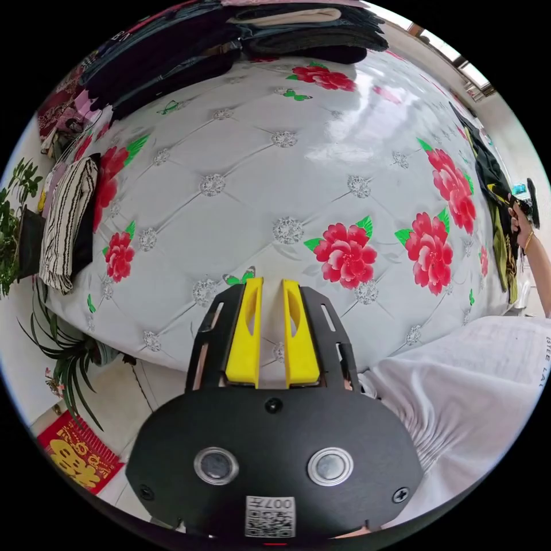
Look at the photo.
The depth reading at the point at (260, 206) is 0.151 m.
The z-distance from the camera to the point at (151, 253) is 0.150 m.
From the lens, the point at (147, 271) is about 0.150 m away.
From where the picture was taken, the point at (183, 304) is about 0.150 m away.
